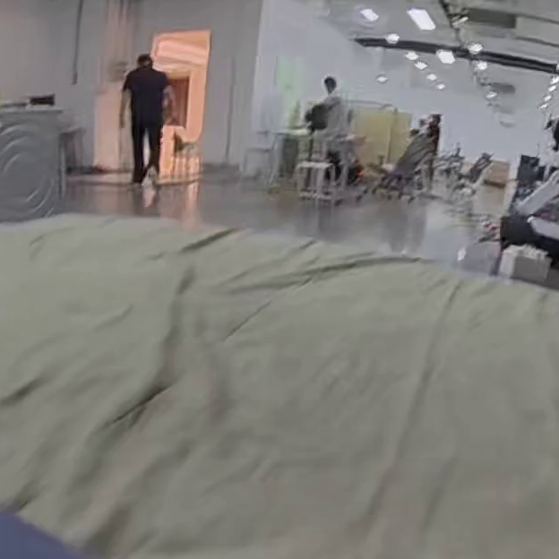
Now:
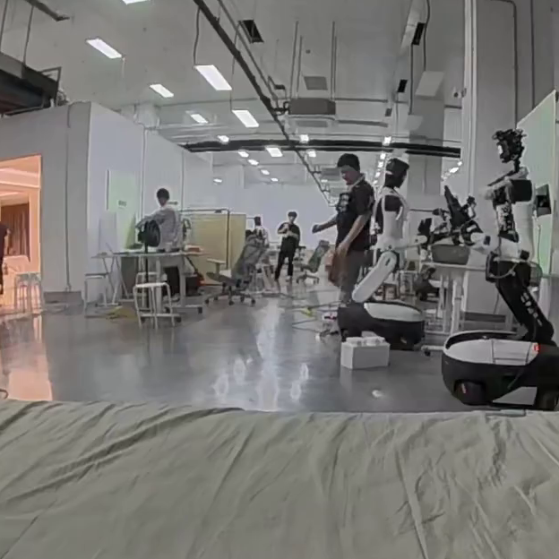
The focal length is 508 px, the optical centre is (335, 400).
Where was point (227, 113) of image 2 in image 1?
[401, 12]
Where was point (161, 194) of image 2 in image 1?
[329, 82]
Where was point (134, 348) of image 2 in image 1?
[288, 225]
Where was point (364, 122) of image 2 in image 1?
[542, 42]
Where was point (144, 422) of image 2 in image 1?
[353, 256]
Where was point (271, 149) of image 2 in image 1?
[443, 54]
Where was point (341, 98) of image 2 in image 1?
[522, 13]
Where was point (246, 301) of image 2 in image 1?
[404, 198]
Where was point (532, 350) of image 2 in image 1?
out of view
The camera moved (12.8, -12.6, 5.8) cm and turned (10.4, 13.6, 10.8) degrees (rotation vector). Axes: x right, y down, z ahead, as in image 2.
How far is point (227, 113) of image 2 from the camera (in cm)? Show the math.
In image 1: (401, 12)
Lens distortion: too large to triangulate
Depth: about 683.8 cm
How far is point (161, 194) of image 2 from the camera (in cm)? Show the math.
In image 1: (329, 82)
Lens distortion: too large to triangulate
Depth: about 624.9 cm
